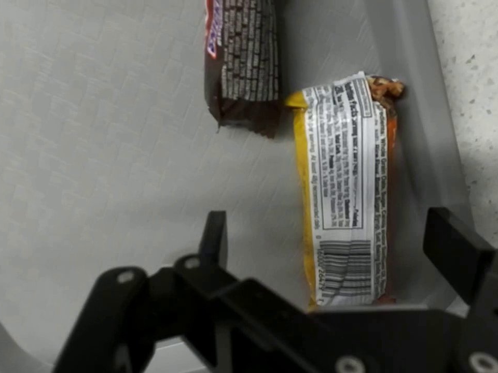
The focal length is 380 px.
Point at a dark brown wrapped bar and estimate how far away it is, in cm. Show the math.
Pixel: (249, 56)
Opposite edges: (204, 69), (280, 69)
Apparent size = 280 - 204 = 76 px
True size ~ 3.2 cm
Distance = focal length * true size / apparent size = 380 * 3.2 / 76 = 16.0 cm
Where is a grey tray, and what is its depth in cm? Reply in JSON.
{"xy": [101, 156], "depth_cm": 19.7}
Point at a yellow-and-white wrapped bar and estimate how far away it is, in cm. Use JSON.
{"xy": [345, 187], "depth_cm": 16.3}
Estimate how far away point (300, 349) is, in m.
0.07
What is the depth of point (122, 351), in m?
0.09
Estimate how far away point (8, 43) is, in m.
0.18
